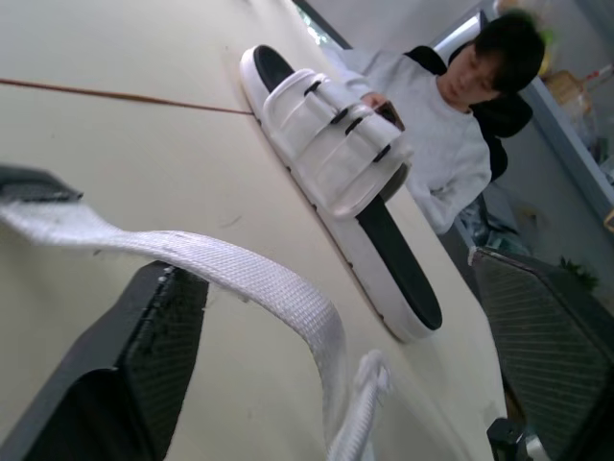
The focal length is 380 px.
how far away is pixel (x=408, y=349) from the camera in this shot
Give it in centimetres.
29.5 centimetres.

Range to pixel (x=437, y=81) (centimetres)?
104.7 centimetres.

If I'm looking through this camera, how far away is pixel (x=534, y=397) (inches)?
2.9 inches.

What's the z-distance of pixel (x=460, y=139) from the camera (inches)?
41.6 inches.

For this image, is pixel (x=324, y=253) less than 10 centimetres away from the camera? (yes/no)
No.

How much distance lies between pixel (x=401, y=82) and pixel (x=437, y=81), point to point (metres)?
0.100 metres.

